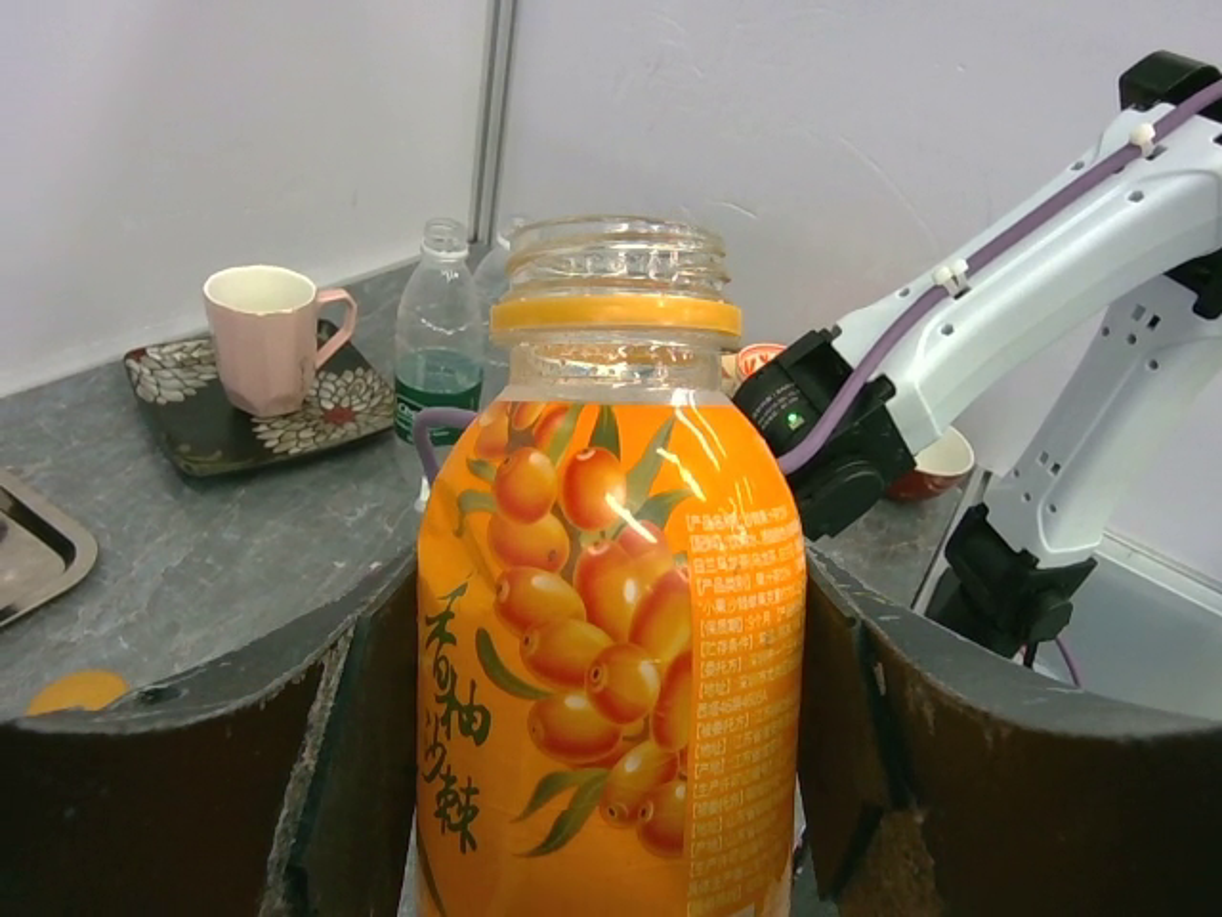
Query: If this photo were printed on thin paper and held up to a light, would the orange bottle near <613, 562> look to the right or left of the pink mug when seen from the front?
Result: Right.
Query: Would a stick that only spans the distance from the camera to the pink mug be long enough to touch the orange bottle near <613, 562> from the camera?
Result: Yes.
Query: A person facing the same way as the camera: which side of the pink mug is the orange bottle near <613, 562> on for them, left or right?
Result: Right.
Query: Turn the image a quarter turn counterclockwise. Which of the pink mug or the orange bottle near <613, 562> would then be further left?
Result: The pink mug.
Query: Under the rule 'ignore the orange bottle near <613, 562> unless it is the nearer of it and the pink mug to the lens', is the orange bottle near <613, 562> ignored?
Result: No.
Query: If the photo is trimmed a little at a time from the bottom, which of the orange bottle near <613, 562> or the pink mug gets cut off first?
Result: The orange bottle.
